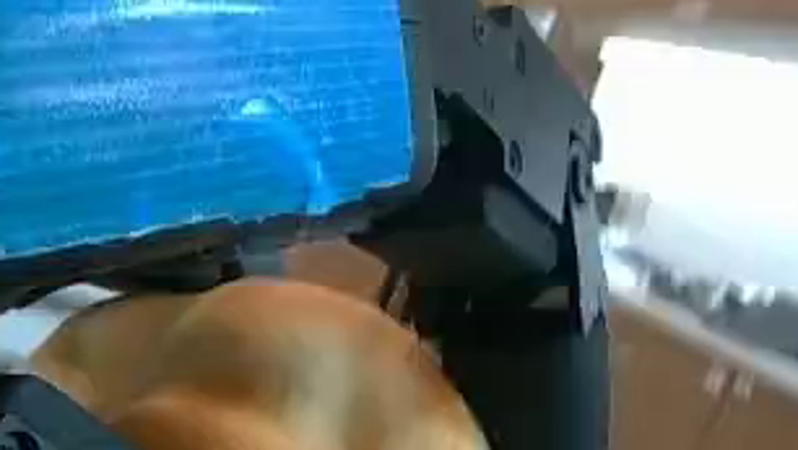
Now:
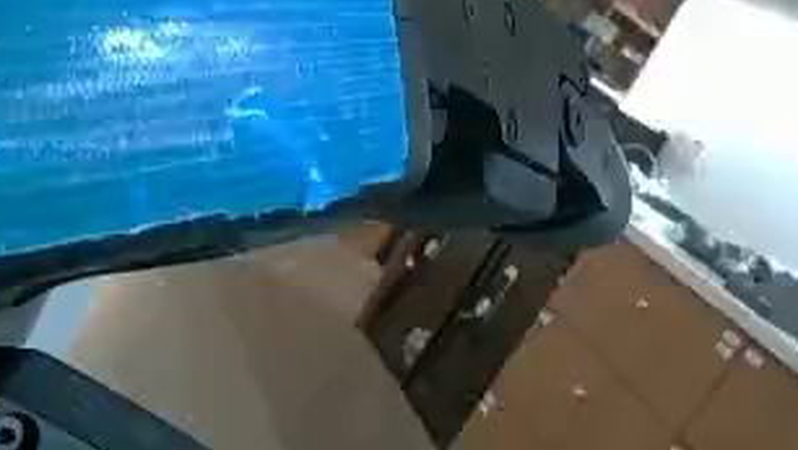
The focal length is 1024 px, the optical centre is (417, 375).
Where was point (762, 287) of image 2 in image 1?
[737, 315]
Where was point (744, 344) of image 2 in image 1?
[731, 375]
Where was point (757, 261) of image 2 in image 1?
[729, 289]
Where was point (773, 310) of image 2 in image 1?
[752, 336]
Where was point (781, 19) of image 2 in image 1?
[703, 57]
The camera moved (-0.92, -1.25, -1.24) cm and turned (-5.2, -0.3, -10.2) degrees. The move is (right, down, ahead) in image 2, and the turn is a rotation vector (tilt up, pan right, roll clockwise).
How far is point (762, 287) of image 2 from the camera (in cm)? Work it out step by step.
Same point in image 1: (737, 315)
Lens distortion: small
With the camera's turn undone = (737, 315) rotated by (5.2, 0.3, 10.2) degrees = (759, 280)
Disparity in y = 280 − 287 = -7 px, too small to triangulate
Estimated depth ≈ 232.0 cm
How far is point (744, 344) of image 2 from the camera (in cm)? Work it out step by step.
Same point in image 1: (731, 375)
Lens distortion: small
With the camera's turn undone = (731, 375) rotated by (5.2, 0.3, 10.2) degrees = (741, 339)
Disparity in y = 339 − 344 = -5 px, too small to triangulate
Estimated depth ≈ 210.7 cm
